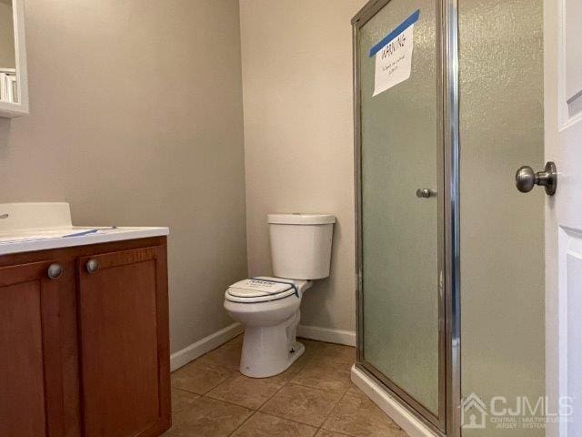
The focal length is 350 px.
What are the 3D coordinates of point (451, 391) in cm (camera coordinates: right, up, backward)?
(54, -58, -118)

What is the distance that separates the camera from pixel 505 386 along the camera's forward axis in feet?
3.89

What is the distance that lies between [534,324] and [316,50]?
6.05 feet

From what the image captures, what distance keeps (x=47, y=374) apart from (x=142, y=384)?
0.30 metres

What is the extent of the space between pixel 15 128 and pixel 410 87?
1.48m

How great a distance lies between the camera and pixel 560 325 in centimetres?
57

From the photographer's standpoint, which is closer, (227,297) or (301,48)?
(227,297)

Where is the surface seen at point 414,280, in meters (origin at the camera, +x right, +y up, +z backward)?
(0.50, -0.25, -1.44)

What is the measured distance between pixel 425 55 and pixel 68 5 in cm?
141

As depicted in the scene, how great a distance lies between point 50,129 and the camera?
1.35m

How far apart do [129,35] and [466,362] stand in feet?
6.39

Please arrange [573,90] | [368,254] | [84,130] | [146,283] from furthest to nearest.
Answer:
[368,254]
[84,130]
[146,283]
[573,90]

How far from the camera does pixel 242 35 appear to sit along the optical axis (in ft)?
7.84

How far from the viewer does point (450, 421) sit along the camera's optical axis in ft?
3.87

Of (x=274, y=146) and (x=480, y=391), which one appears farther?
(x=274, y=146)

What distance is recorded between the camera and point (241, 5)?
2.37 metres

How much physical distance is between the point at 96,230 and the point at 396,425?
1321mm

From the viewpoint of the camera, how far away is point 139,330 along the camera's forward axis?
1.08 meters

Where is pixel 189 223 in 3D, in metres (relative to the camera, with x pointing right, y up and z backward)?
(-0.57, -0.03, -1.97)

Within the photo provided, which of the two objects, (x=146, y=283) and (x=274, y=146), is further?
(x=274, y=146)

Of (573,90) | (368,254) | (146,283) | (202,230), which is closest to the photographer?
(573,90)

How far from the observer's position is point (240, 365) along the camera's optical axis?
1857mm

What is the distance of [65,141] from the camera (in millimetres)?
1395
